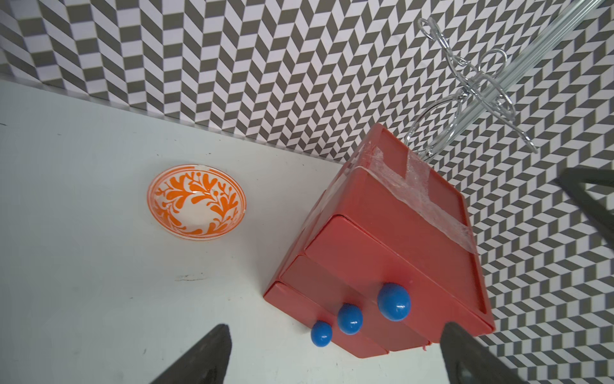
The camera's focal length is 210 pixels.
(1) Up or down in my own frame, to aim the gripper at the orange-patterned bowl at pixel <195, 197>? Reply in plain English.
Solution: To aim directly at the orange-patterned bowl at pixel <195, 197>, the end effector must shift, in its own frame, down.
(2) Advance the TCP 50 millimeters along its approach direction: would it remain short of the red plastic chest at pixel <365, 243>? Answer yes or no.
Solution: Yes
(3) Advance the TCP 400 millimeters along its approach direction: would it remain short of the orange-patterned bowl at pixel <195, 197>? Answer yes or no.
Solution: No
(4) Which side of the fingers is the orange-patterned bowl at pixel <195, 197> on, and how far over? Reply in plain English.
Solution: I need to move sideways to line up with the orange-patterned bowl at pixel <195, 197>, and the move is 19.4 centimeters to the left.
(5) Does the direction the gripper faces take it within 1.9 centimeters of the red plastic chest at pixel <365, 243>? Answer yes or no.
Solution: No
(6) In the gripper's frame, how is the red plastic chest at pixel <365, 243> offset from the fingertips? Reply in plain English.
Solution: The TCP reaches the red plastic chest at pixel <365, 243> after a tool-frame translation of 3.8 centimeters to the right, 2.5 centimeters down and 8.8 centimeters forward.
